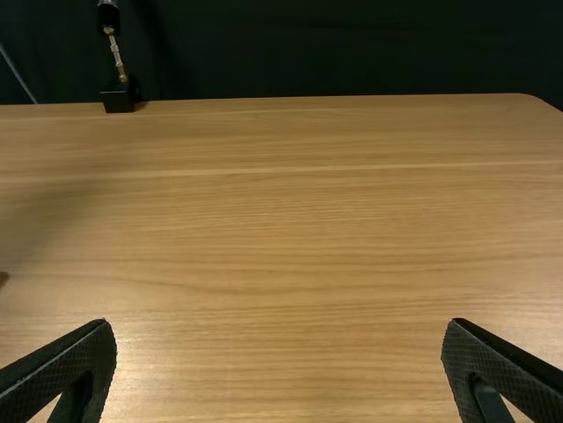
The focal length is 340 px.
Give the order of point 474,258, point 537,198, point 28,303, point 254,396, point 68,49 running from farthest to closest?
point 68,49
point 537,198
point 474,258
point 28,303
point 254,396

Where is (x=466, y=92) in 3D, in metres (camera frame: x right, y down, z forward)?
(0.366, -0.231, 0.650)

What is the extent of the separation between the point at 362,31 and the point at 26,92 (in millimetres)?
622

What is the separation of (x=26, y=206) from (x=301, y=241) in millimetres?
298

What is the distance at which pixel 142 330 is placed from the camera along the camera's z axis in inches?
9.74

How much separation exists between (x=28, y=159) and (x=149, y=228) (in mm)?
243

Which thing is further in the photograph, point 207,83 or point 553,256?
point 207,83

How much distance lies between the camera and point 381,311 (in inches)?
10.15

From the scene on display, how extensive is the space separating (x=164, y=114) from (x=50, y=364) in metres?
0.53

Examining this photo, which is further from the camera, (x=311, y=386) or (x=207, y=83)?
(x=207, y=83)

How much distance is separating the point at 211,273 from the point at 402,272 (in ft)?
0.53

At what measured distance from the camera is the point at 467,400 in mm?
82

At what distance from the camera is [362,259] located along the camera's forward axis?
11.79 inches

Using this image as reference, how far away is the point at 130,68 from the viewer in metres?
0.65

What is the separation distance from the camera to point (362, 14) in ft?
1.90

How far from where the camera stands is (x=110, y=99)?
540 millimetres

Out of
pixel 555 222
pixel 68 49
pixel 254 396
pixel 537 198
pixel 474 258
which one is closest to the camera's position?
pixel 254 396

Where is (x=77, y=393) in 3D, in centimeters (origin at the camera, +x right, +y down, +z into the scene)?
(-4.9, 4.4, 8.3)

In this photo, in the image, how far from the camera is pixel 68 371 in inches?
2.99

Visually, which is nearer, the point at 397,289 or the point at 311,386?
the point at 311,386

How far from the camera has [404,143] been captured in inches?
18.26

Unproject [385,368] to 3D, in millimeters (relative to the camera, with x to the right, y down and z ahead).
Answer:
(72, 103, 224)

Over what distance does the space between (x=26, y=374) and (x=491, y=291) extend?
0.30 metres
